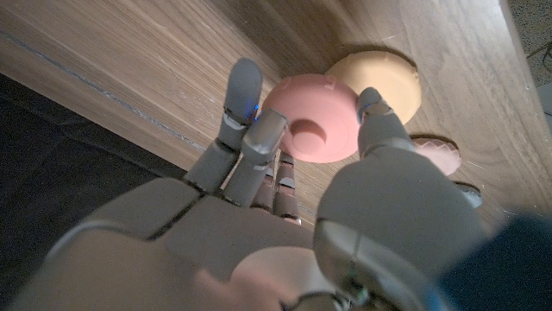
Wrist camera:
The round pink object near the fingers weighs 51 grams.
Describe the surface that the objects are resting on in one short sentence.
The objects are on a surface with a brown wood grain.

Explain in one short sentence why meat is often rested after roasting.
Resting helps the meat keep its juices when it is cut.

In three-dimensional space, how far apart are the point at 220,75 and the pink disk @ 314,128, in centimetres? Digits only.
16.7

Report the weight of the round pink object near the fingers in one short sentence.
The round pink object weighs 51 grams.

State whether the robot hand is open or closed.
Partly open

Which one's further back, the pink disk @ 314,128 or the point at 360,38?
point at 360,38

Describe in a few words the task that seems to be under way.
Grasping a round pink object

